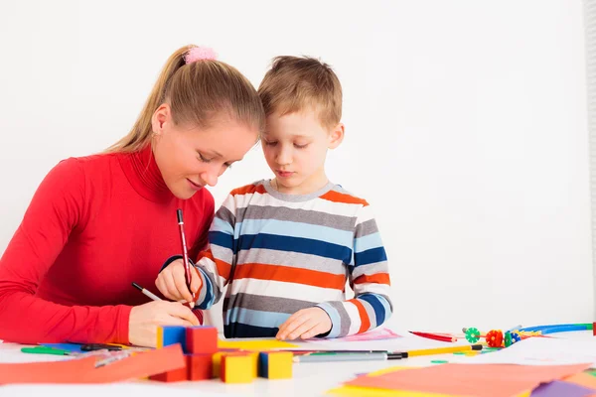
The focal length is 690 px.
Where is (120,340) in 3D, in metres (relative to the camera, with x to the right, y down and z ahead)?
(-0.27, 0.21, 1.03)

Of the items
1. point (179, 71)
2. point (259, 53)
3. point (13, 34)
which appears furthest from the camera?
point (259, 53)

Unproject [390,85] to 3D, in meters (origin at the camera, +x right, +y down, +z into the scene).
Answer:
(0.30, -0.36, 2.18)

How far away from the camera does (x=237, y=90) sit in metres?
1.25

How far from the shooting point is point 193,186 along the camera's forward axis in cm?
130

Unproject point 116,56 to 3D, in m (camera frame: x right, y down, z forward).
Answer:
(-0.47, -0.37, 1.79)

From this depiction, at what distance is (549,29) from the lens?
241 centimetres

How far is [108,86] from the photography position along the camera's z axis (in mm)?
1768

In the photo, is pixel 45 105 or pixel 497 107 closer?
pixel 45 105

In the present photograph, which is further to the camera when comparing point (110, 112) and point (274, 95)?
point (110, 112)

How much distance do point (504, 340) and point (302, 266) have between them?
0.41m

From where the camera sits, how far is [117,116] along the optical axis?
5.78 feet

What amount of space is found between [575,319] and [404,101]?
1012mm

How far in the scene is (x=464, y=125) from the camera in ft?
7.47

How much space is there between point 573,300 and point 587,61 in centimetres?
85

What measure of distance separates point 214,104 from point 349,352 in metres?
0.53

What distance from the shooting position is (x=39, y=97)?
169 centimetres

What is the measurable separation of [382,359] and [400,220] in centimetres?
127

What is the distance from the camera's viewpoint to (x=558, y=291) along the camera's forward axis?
2.41 meters

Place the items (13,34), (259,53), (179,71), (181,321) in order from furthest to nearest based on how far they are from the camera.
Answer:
(259,53) → (13,34) → (179,71) → (181,321)

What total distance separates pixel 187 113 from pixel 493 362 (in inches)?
26.6

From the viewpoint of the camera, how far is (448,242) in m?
2.25

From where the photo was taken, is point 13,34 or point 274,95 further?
point 13,34
